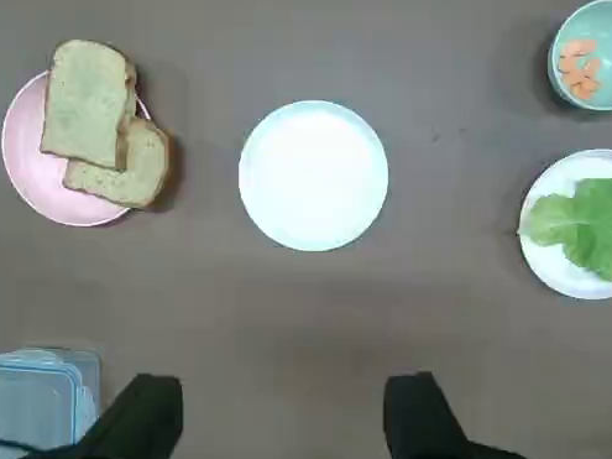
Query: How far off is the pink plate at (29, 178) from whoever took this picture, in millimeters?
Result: roughly 624 mm
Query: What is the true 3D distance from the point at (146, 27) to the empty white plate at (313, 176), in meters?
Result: roughly 0.284 m
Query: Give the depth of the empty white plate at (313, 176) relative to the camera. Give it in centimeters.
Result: roughly 59.9 cm
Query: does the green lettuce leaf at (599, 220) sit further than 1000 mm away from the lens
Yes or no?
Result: no
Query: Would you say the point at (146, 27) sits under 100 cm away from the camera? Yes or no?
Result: yes
